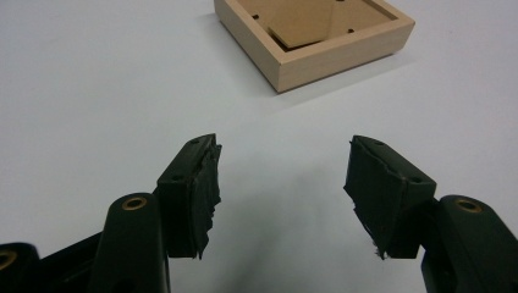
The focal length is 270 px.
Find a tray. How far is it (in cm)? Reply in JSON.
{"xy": [341, 51], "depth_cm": 19.0}
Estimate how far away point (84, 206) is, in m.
0.145
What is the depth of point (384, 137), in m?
0.176
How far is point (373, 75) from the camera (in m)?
0.212
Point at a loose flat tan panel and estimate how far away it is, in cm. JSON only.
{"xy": [302, 28], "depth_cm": 19.3}
